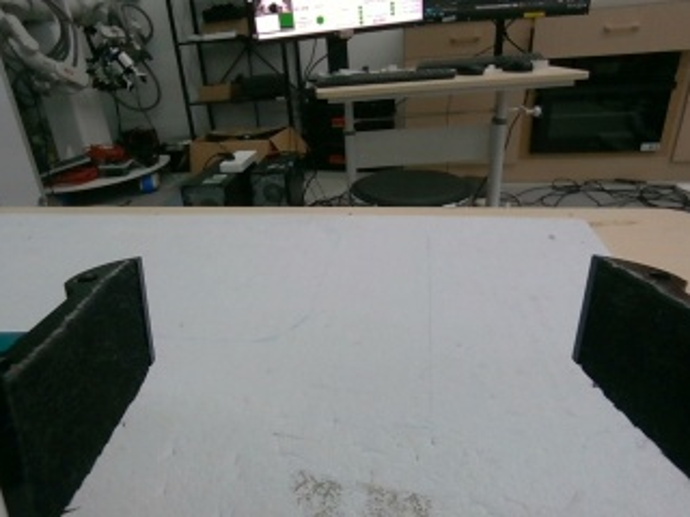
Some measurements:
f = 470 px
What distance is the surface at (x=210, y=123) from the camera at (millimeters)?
Looks like 3474 millimeters.
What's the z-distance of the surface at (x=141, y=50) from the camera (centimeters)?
301.1 centimeters or so.
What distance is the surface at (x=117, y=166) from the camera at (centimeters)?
It's 285.4 centimeters away.
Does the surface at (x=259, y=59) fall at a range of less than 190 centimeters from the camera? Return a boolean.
false
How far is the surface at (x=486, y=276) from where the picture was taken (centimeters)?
The camera is 35.6 centimeters from the surface at (x=486, y=276).
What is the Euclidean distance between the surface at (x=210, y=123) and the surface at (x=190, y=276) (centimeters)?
approx 338.7 centimeters
